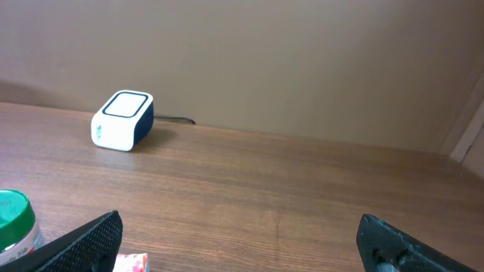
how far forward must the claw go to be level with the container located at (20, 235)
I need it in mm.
Approx. 86 mm
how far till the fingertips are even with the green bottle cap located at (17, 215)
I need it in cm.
Approx. 9.1 cm
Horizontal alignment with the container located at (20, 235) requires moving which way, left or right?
Left
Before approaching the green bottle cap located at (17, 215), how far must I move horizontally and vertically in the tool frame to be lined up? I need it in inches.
Left 7.7 in; down 3.2 in
